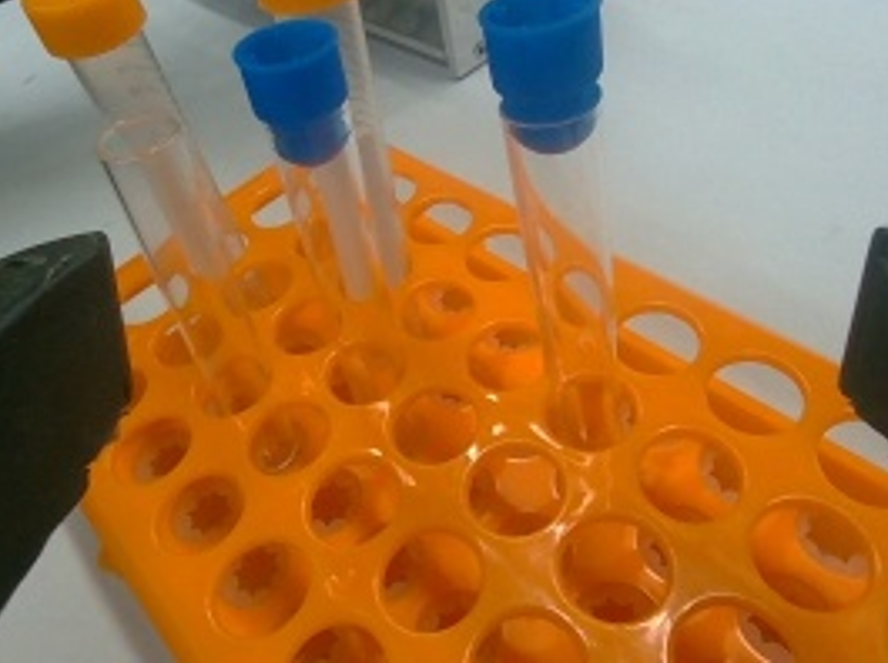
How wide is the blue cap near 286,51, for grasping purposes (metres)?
0.014 m.
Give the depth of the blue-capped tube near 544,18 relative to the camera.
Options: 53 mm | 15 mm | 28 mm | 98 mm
98 mm
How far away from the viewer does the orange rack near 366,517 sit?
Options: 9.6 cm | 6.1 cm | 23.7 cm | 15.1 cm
15.1 cm
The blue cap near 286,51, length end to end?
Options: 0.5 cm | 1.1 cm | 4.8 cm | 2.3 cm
2.3 cm
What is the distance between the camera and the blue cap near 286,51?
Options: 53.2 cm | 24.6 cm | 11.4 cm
11.4 cm
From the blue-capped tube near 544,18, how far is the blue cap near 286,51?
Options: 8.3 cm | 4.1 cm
4.1 cm
